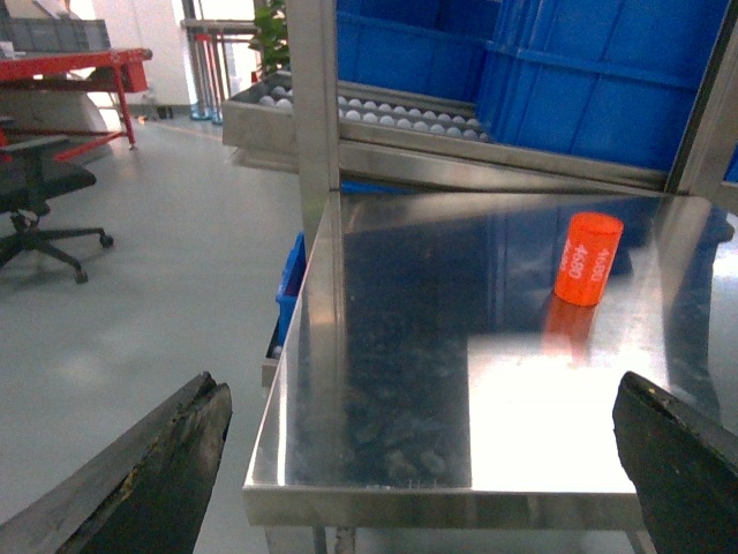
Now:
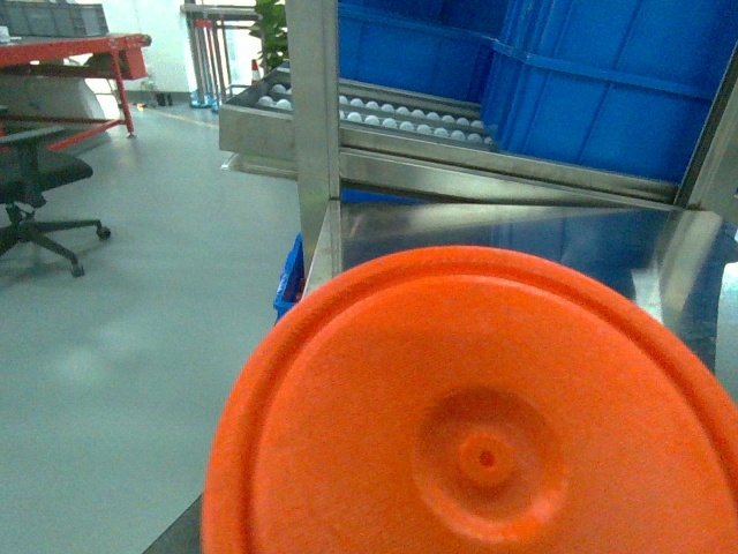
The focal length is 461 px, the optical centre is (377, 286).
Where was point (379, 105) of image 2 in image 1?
[377, 105]
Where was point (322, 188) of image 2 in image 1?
[322, 179]
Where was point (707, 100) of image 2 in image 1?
[692, 90]
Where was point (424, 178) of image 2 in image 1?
[422, 168]
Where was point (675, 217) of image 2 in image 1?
[666, 203]
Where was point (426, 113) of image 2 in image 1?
[422, 112]
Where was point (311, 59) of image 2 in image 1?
[311, 54]
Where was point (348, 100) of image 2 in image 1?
[347, 101]
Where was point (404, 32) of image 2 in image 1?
[400, 35]
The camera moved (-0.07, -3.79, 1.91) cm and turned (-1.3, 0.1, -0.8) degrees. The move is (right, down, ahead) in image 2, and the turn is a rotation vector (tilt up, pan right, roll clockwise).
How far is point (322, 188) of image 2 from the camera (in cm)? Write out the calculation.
Match in image 1: (322, 179)
Lens distortion: small
Corrected for the turn = (322, 179) rotated by (1.3, -0.1, 0.8) degrees = (322, 167)
Shift in y = 167 - 188 = -21 px
Pixels from centre = 167 - 286 = -119 px
Depth = (focal length * move down - pixels from centre * move ahead) / shift = (461 * (-3.79) - (-119) * 1.91) / (-21) = (-1747.19 - (-227.29)) / (-21) = -1519.9 / (-21) = 72.4 cm
